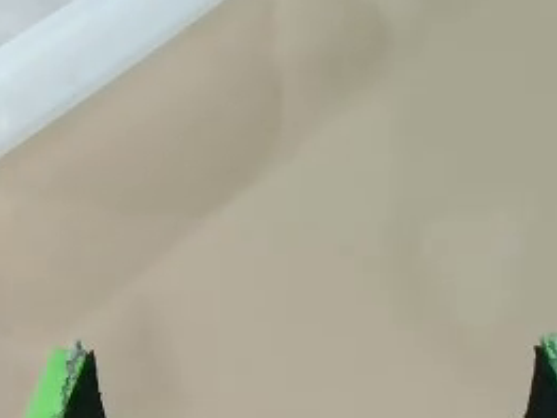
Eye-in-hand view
Looking at this photo, is pixel (139, 77) farther from the camera than pixel (122, 410)?
Yes.
Who's farther from the camera here, pixel (538, 114) or pixel (156, 3)?
pixel (538, 114)
Where along the depth axis is pixel (267, 33), counting from the camera? (Unit: inches)
20.3
What's the distance from my viewpoint to pixel (99, 79)? (Unit: inches)
18.5
How far from the camera would you say pixel (84, 122) is? (Unit: inches)
18.6
